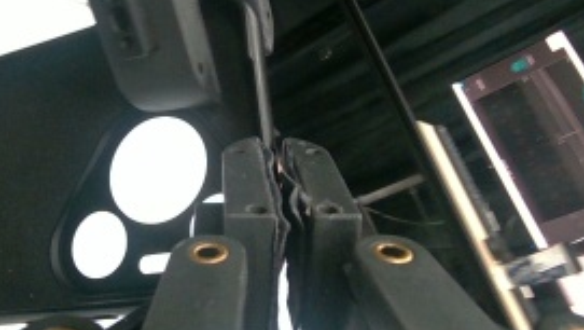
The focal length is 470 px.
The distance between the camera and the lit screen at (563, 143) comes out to 1.55 m.
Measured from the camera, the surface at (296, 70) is 1.73 m away.
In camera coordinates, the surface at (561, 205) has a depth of 1.55 m.
